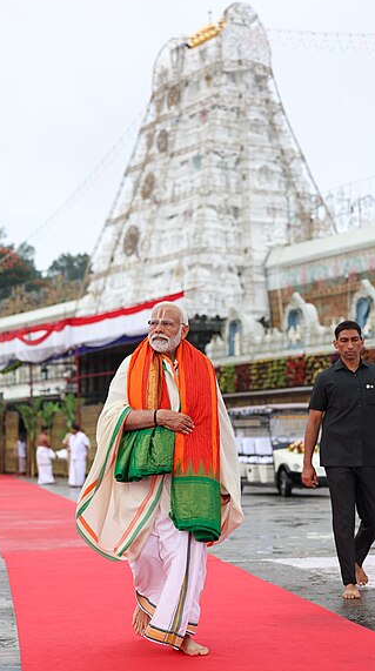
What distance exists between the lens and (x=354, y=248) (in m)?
36.1

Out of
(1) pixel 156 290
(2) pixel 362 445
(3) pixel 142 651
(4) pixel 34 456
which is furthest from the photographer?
(1) pixel 156 290

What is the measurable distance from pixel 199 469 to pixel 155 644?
931 mm

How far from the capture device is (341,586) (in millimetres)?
8280

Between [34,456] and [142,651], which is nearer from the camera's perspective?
[142,651]

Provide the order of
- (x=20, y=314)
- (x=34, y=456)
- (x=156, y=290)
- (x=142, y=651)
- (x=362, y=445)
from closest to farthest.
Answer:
(x=142, y=651), (x=362, y=445), (x=34, y=456), (x=156, y=290), (x=20, y=314)

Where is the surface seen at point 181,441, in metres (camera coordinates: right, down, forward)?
(-0.03, 0.52, 6.04)

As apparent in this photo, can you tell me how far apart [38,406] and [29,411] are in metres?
0.48

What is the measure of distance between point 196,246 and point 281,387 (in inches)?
486

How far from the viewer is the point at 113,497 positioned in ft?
20.4

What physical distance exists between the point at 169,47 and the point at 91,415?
20894mm

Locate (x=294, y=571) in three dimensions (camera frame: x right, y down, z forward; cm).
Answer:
(81, 179, 936)

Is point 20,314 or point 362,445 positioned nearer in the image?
point 362,445

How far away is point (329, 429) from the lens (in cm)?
791

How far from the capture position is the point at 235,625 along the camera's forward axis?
6738mm

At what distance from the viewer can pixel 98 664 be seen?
5616 millimetres

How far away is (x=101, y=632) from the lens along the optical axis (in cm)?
653

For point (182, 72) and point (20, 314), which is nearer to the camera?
point (182, 72)

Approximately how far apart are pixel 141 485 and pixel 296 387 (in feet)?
84.4

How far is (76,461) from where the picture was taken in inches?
1161

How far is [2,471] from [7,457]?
0.53 m

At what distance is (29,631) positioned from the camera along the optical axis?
6.53 m

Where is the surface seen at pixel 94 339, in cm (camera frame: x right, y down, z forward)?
(-250, 10, 3328)
